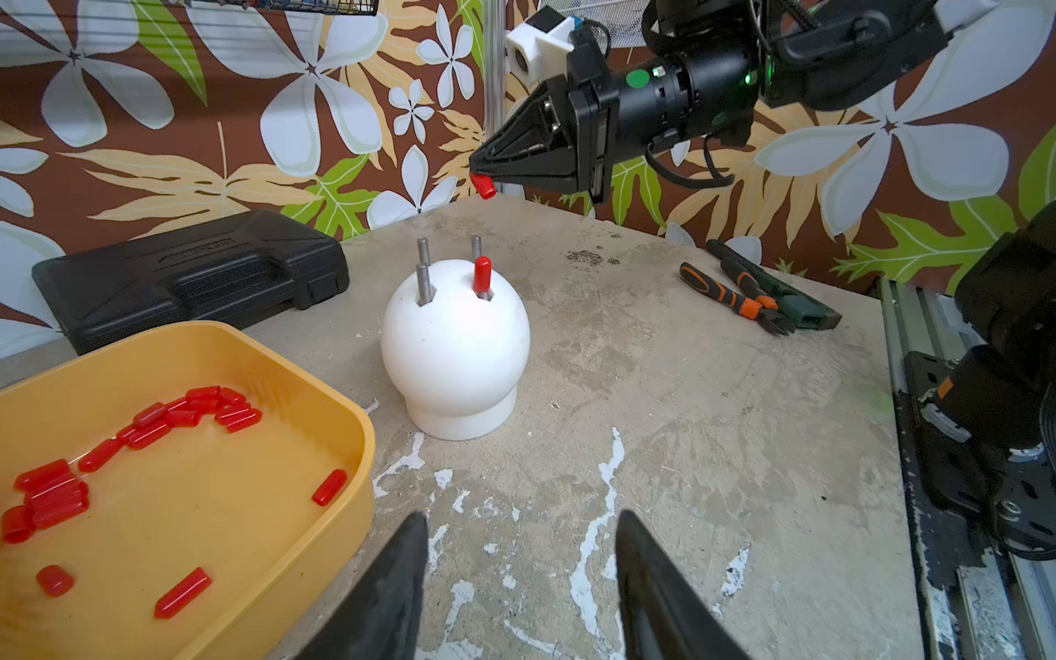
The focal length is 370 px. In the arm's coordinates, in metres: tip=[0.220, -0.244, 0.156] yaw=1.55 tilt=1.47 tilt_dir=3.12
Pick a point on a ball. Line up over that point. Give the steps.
Ball: pixel (457, 355)
Where the gripper would land: below the image
Gap right in the image ~ -0.044 m
Gap up in the image ~ 0.150 m
Image right, in the arm's axes = (cos(yaw), sin(yaw)) = (cos(1.55), sin(1.55)) = (0.021, 1.000)
Image up, in the arm's axes = (-sin(yaw), cos(yaw)) = (-1.000, 0.021)
Move = gap right * image right + gap up * image up = -0.044 * (0.021, 1.000) + 0.150 * (-1.000, 0.021) = (-0.151, -0.041) m
Goal = tip + move = (0.220, -0.244) + (-0.151, -0.041) = (0.069, -0.285) m
Length of the move = sqrt((-0.151)**2 + (-0.041)**2) = 0.156 m
Already lined up (within 0.02 m)? 0.156 >= 0.02, so no
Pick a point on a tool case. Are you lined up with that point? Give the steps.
Tool case: pixel (188, 274)
Where the gripper would land: below the image
Gap right in the image ~ -0.327 m
Gap up in the image ~ 0.275 m
Image right, in the arm's axes = (cos(yaw), sin(yaw)) = (cos(1.55), sin(1.55)) = (0.021, 1.000)
Image up, in the arm's axes = (-sin(yaw), cos(yaw)) = (-1.000, 0.021)
Move = gap right * image right + gap up * image up = -0.327 * (0.021, 1.000) + 0.275 * (-1.000, 0.021) = (-0.282, -0.321) m
Goal = tip + move = (0.220, -0.244) + (-0.282, -0.321) = (-0.062, -0.565) m
Length of the move = sqrt((-0.282)**2 + (-0.321)**2) = 0.427 m
Lined up (within 0.02 m)? 0.427 >= 0.02, so no
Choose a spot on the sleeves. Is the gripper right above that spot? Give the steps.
Sleeves: pixel (193, 412)
Where the gripper would land: below the image
Gap right in the image ~ -0.261 m
Gap up in the image ~ 0.159 m
Image right, in the arm's axes = (cos(yaw), sin(yaw)) = (cos(1.55), sin(1.55)) = (0.021, 1.000)
Image up, in the arm's axes = (-sin(yaw), cos(yaw)) = (-1.000, 0.021)
Move = gap right * image right + gap up * image up = -0.261 * (0.021, 1.000) + 0.159 * (-1.000, 0.021) = (-0.164, -0.258) m
Goal = tip + move = (0.220, -0.244) + (-0.164, -0.258) = (0.056, -0.502) m
Length of the move = sqrt((-0.164)**2 + (-0.258)**2) = 0.306 m
Lined up (within 0.02 m)? 0.306 >= 0.02, so no
